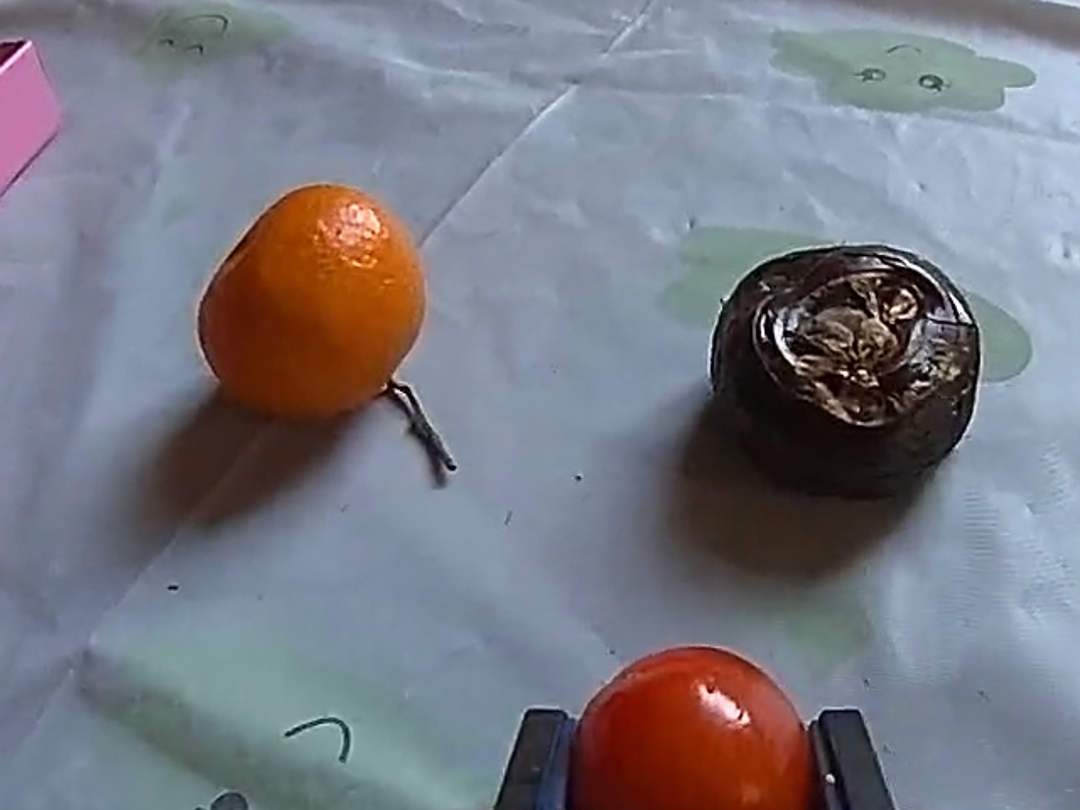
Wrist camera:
Suppose the image is rotated so its left edge becomes the top edge. Would the small red tomato near (x=691, y=758) be above or below the tangerine near (x=316, y=302)?
[a] below
[b] above
[a]
In pixel coordinates with the origin at the top-left and y increasing downward, which has the smaller y value: the dark round fruit near (x=849, y=355) or the small red tomato near (x=691, y=758)?
[a] the dark round fruit
[b] the small red tomato
[a]
Suppose the dark round fruit near (x=849, y=355) gets nudged to the right in the picture; would it end up more centred?
[a] no
[b] yes
[a]
Turned upside down by a half turn, would the image show the tangerine near (x=316, y=302) in its left half?
[a] no
[b] yes
[a]
In a camera frame with z pointing forward, is the z-offset from the tangerine near (x=316, y=302) to the small red tomato near (x=691, y=758) negative or positive?
[a] positive
[b] negative
[b]
